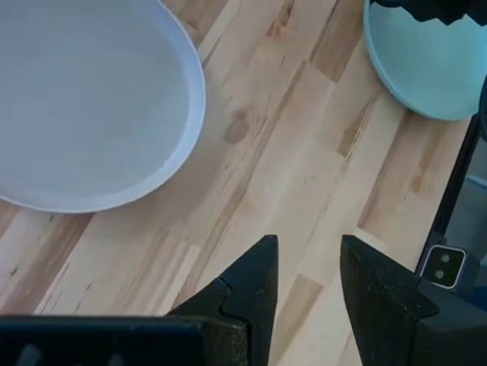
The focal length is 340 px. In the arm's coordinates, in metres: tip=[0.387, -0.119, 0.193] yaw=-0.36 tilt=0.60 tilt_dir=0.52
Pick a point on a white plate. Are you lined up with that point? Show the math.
White plate: pixel (76, 92)
Going straight down, the gripper lands at: (203, 235)
Gap right in the image ≈ -0.101 m
Gap up in the image ≈ 0.112 m
Image right, in the arm's axes = (cos(yaw), sin(yaw)) = (cos(-0.36), sin(-0.36)) = (0.936, -0.352)
Image up, in the arm's axes = (-sin(yaw), cos(yaw)) = (0.352, 0.936)
Move = gap right × image right + gap up × image up = -0.101 × (0.936, -0.352) + 0.112 × (0.352, 0.936) = (-0.055, 0.140) m
Goal = tip + move = (0.387, -0.119) + (-0.055, 0.140) = (0.332, 0.021) m
Distance to move = √((-0.055)² + 0.140²) = 0.150 m
Lined up (within 0.02 m)? 0.150 ≥ 0.02, so no
